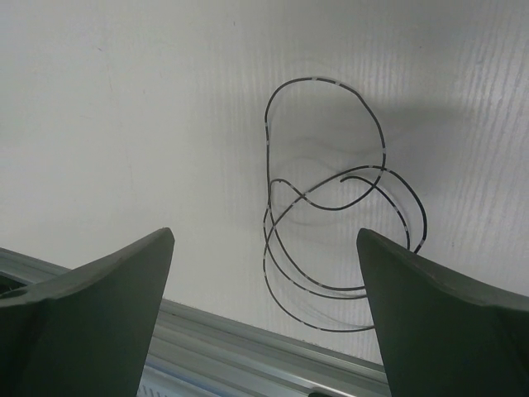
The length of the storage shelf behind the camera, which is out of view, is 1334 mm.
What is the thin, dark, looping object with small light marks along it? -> A cord or wire
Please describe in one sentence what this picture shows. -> A thin, dark cord with small light marks along it lies in loose loops on a pale surface, with two dark gripper fingers at the lower part of the view and metallic rails along the bottom edge.
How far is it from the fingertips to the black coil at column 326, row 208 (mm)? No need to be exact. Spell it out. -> seventy-seven millimetres
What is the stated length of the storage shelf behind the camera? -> 1334 mm
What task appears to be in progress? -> Possibly picking up or handling a cord
